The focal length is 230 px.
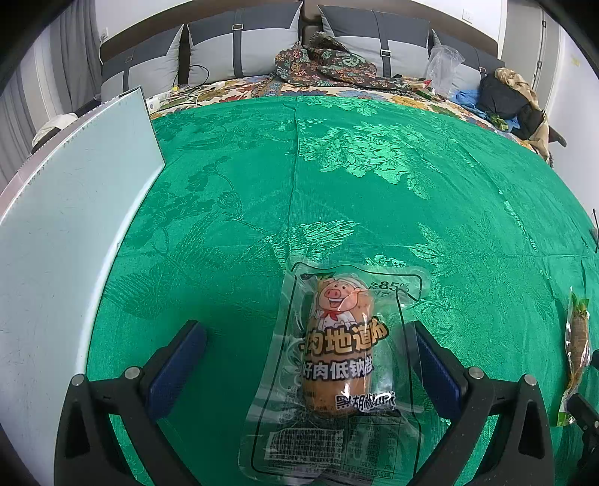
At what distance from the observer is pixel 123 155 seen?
0.448ft

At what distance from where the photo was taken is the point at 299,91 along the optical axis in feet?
1.936

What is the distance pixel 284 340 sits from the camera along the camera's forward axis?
110 millimetres

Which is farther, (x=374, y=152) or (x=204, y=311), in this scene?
(x=374, y=152)

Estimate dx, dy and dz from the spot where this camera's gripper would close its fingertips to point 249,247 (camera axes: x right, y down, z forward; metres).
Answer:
(-0.034, -0.041, 0.013)

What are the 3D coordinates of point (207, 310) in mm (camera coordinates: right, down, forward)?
(-53, 30, 119)

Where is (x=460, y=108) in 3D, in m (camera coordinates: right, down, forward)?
(0.715, -0.675, 0.695)

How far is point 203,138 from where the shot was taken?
0.794 ft

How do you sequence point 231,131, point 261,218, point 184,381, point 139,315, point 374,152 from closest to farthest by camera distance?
point 184,381
point 139,315
point 261,218
point 374,152
point 231,131

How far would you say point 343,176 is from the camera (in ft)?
0.616

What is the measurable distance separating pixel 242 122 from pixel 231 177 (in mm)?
137

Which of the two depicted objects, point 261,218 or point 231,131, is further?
point 231,131

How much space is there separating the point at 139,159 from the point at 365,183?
0.682ft

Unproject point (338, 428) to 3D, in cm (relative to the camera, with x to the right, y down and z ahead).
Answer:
(1.4, 6.6, 7.0)

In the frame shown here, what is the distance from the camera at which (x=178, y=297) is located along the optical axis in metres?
0.122

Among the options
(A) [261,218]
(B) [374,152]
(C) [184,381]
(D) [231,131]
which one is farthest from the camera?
(D) [231,131]

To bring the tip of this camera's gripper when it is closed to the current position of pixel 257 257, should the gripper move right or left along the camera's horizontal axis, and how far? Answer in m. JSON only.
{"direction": "left", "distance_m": 0.028}

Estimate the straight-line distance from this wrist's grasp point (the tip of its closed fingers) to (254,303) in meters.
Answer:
0.029

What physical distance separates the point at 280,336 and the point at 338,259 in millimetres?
57

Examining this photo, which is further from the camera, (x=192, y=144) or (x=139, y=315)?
(x=192, y=144)

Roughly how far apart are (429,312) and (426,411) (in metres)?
0.057

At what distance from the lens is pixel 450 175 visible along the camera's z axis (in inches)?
7.90

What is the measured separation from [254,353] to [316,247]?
0.073 meters

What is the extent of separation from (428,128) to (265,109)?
0.823ft

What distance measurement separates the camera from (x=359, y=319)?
0.089m

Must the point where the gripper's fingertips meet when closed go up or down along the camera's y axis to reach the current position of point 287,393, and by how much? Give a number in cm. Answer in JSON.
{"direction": "down", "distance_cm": 2.6}

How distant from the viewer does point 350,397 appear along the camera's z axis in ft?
0.238
